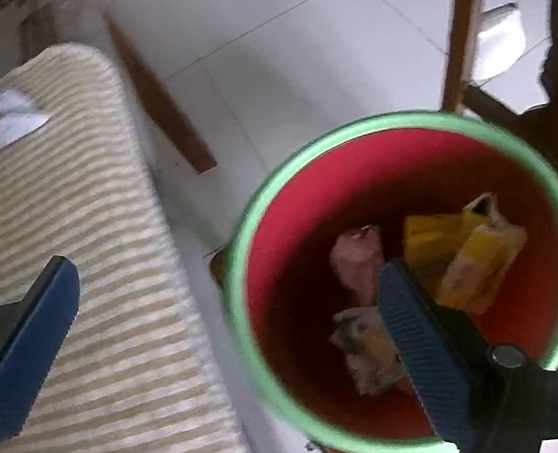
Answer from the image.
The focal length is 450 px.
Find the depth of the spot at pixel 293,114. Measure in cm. Its depth is about 116.2 cm.
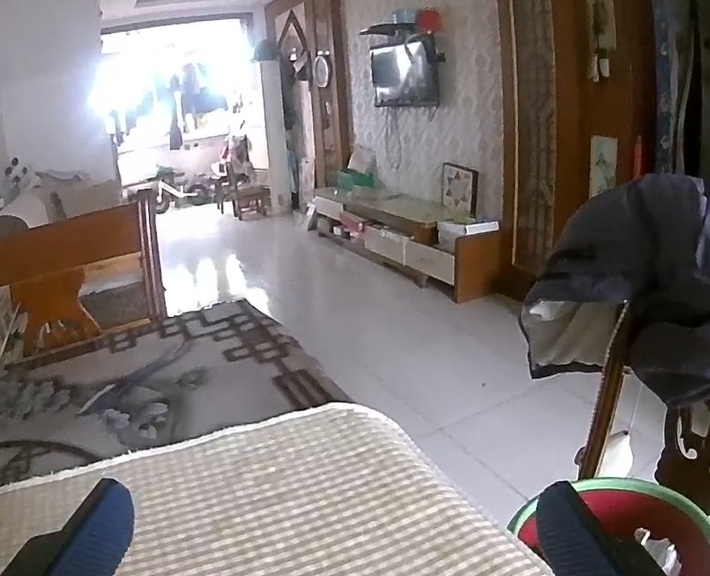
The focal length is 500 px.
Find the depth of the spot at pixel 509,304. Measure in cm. Its depth is about 272.4 cm.
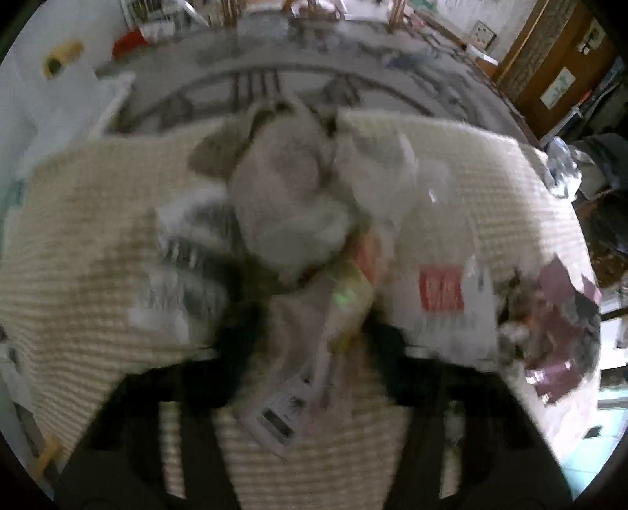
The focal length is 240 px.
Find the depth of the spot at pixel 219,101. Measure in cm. Its depth is about 19.9 cm.
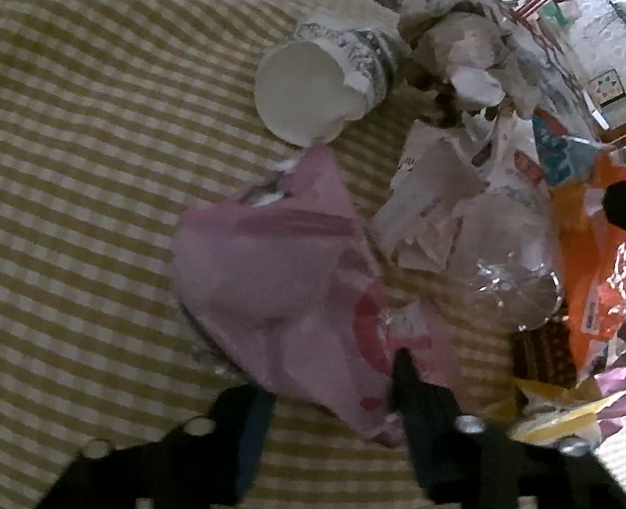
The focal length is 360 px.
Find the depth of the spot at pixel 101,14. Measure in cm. Its depth is about 12.4 cm.
